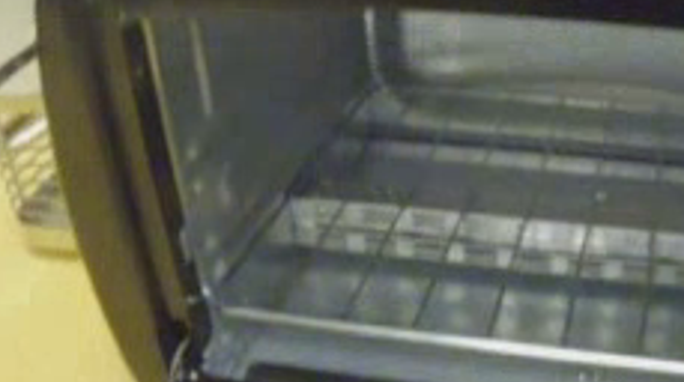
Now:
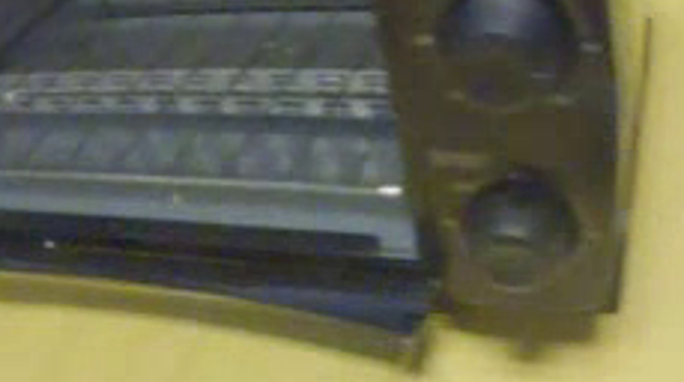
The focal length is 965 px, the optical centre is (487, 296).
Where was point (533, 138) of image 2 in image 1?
out of view
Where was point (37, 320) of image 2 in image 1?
out of view
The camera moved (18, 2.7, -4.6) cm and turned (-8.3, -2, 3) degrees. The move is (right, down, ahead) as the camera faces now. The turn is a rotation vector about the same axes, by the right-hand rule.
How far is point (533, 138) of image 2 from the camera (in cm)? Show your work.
Same point in image 1: out of view, so can't triangulate
Depth by eye ≈ 27.1 cm
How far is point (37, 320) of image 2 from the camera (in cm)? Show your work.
Same point in image 1: out of view, so can't triangulate
Depth by eye ≈ 37.8 cm
